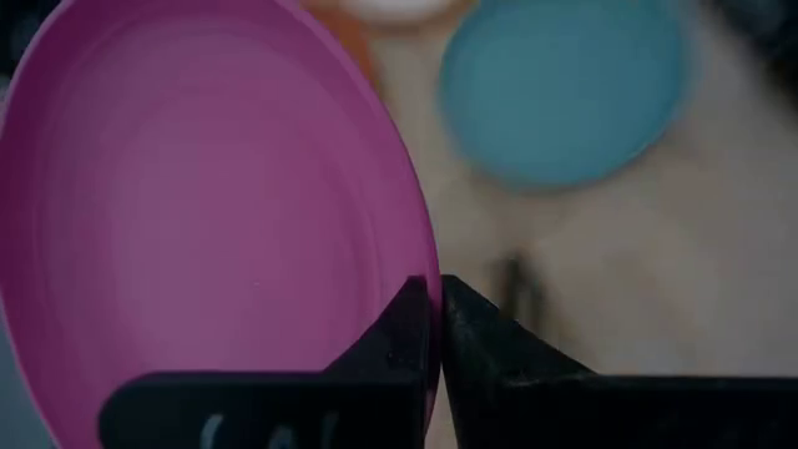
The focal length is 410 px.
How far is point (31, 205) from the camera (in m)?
0.16
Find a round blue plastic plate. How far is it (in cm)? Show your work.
Pixel: (564, 72)
Endpoints: (440, 93), (681, 93)
Size in pixels = 681 - 440 = 241 px
Physical size ≈ 18.6 cm
Depth = focal length · physical size / size in pixels = 410 · 18.6 / 241 = 31.6 cm
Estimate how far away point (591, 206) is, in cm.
30.4
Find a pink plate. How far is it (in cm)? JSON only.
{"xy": [217, 235], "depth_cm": 14.7}
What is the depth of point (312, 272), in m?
0.14
